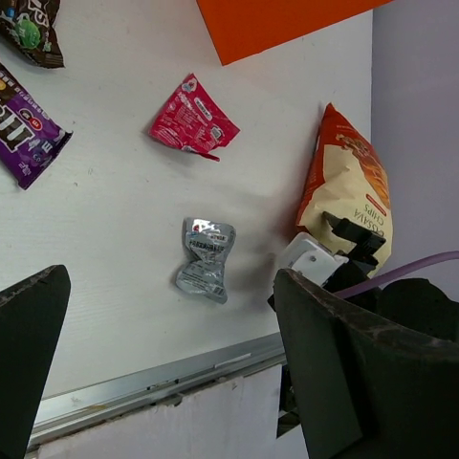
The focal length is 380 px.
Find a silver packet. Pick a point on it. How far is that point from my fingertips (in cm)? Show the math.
Where the fingertips would meet: pixel (169, 275), depth ≈ 14.9 cm
Silver packet: pixel (207, 258), depth ≈ 43.1 cm
Forward = object depth − fingertip depth = 43.1 − 14.9 = 28.2 cm
Right of the fingertips ≈ 3.3 cm
Down from the fingertips ≈ 1.3 cm
Total distance = √(forward² + right² + down²) = √(28.2² + 3.3² + 1.3²) = 28.4 cm
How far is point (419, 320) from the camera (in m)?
0.304
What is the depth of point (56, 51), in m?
0.311
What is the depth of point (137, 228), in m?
0.388
